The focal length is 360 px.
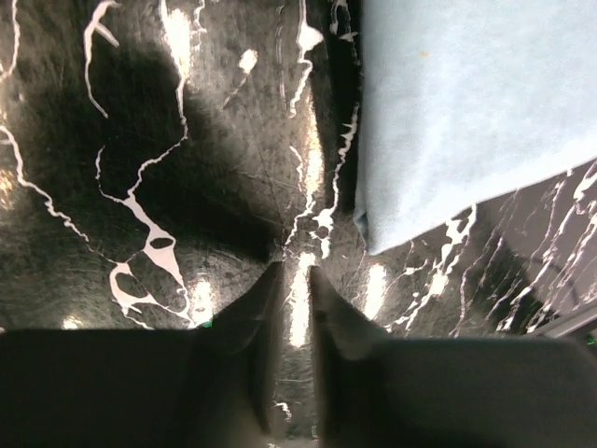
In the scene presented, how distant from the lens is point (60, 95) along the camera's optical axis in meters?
0.090

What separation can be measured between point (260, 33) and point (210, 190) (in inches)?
2.03

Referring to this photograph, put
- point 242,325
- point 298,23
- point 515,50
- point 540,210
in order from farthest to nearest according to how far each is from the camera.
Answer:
1. point 540,210
2. point 515,50
3. point 298,23
4. point 242,325

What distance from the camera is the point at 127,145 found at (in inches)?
4.09

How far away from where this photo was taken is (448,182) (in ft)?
0.493

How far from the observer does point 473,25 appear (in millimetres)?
118

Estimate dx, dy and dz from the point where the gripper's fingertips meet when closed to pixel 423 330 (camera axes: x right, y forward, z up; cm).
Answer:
(9.0, 10.8, -5.4)

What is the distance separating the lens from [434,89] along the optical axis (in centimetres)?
12.7

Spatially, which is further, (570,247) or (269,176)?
(570,247)

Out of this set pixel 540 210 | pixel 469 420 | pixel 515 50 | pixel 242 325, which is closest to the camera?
pixel 469 420

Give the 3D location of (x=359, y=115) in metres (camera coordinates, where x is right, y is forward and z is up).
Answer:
(0.022, 0.136, 0.042)

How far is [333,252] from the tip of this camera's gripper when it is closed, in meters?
0.027

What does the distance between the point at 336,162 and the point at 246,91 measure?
46 mm

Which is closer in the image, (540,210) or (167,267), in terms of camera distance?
(167,267)

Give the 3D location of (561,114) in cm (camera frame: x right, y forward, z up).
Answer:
(11.0, 15.1, 4.7)

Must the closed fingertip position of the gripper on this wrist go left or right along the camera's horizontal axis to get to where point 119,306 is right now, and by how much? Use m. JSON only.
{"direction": "left", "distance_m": 0.063}

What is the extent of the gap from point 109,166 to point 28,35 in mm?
35

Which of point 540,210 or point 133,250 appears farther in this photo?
point 540,210

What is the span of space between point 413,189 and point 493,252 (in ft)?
0.442

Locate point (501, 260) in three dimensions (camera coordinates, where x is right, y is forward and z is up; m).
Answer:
(0.144, 0.258, -0.024)

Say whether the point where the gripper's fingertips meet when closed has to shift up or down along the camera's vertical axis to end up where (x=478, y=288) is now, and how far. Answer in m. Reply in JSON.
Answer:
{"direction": "down", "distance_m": 0.025}

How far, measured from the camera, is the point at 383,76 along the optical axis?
0.120m

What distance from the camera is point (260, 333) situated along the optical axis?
83mm

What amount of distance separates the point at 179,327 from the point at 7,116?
9.4cm

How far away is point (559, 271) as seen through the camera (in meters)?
0.324

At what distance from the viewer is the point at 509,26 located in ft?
0.404

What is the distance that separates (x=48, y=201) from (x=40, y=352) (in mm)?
85
